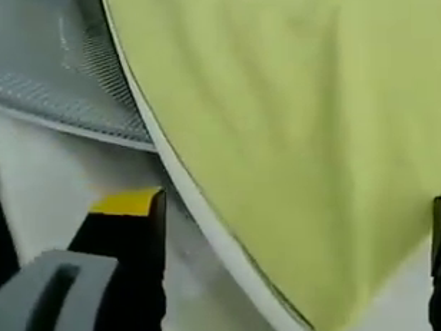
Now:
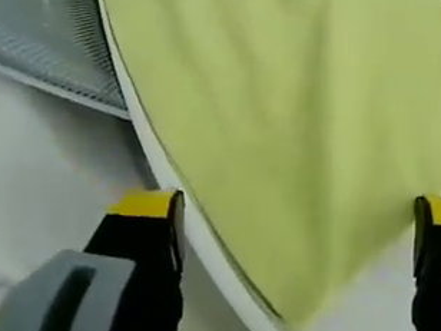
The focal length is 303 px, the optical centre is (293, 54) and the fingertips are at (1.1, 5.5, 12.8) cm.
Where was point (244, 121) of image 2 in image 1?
[262, 143]
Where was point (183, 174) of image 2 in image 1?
[210, 198]
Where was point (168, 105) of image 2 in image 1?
[189, 133]
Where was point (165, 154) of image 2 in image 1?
[192, 181]
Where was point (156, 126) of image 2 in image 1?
[181, 155]
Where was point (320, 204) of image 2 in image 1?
[342, 217]
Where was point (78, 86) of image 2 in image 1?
[102, 126]
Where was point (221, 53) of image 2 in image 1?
[236, 80]
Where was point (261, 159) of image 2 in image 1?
[282, 179]
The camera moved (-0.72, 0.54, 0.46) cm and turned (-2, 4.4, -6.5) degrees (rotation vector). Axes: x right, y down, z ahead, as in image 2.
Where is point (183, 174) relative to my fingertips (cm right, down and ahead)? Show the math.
Same point in image 1: (210, 198)
Lens distortion: large, but it mostly cancels out here
With the camera's turn undone = (210, 198) rotated by (2, -4.4, 6.5) degrees = (170, 177)
Parallax in x = 170 - 183 = -13 px
Pixels from centre = 170 - 293 = -123 px
Depth = (focal length * move right - pixels from centre * move ahead) / parallax = (303 * (-0.72) - (-123) * 0.46) / (-13) = (-218.16 - (-56.58)) / (-13) = -161.58 / (-13) = 12.4 cm
Right of the camera ≈ -5.0 cm
Down from the camera ≈ 5.5 cm
From the fingertips = (right, down, depth) - fingertips = (-5.0, 5.5, 12.4) - (1.1, 5.5, 12.8) = (-6.1, 0.0, -0.4) cm
Between the fingers? no
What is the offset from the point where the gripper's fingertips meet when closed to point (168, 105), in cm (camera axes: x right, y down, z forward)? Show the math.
Same point in image 1: (189, 133)
Lens distortion: too large to triangulate
Depth ≈ 15.1 cm
Right of the camera ≈ -6.7 cm
Down from the camera ≈ 2.8 cm
From the fingertips = (right, down, depth) - fingertips = (-6.7, 2.8, 15.1) - (1.1, 5.5, 12.8) = (-7.8, -2.7, 2.3) cm
Between the fingers? no
